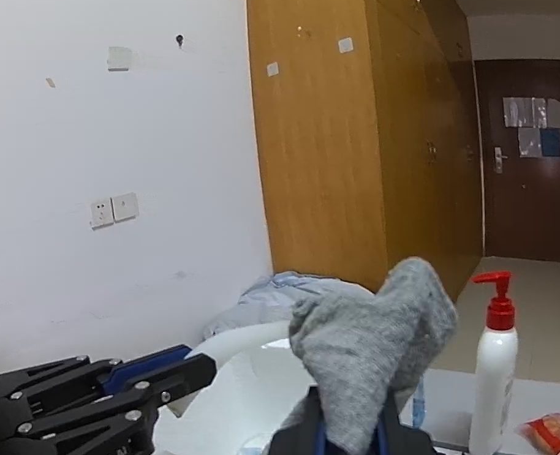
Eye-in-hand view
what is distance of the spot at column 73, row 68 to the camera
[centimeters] 101.9 cm
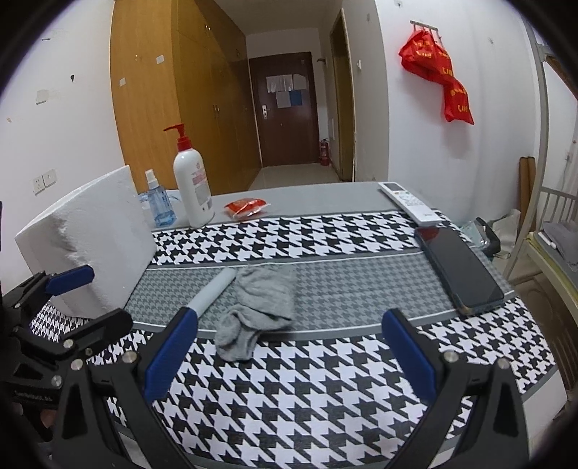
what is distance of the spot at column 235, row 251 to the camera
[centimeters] 31.7 cm
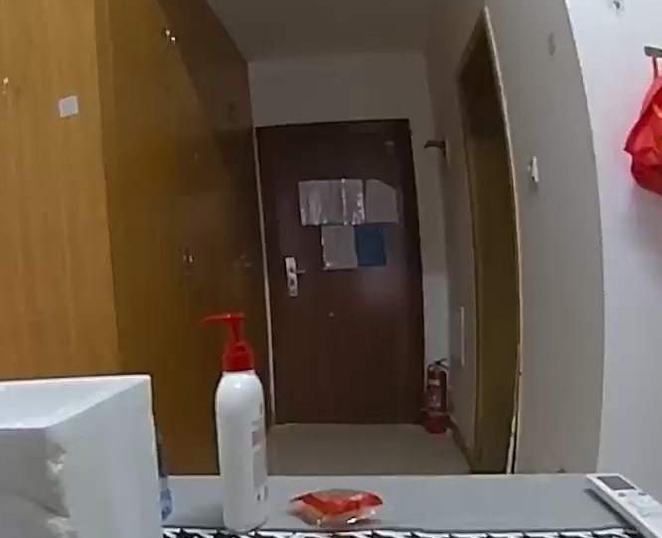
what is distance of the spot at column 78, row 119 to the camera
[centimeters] 157.9 cm
